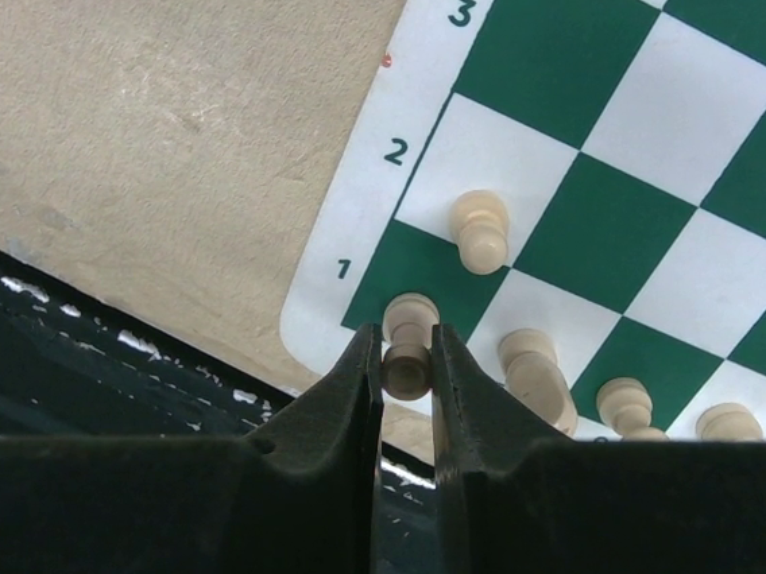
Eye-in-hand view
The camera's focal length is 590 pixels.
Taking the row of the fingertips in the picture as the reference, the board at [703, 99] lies above it.
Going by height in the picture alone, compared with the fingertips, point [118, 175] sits higher.
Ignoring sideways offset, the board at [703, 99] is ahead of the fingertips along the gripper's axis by 4.3cm.
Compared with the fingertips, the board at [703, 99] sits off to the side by 7.4cm to the right.
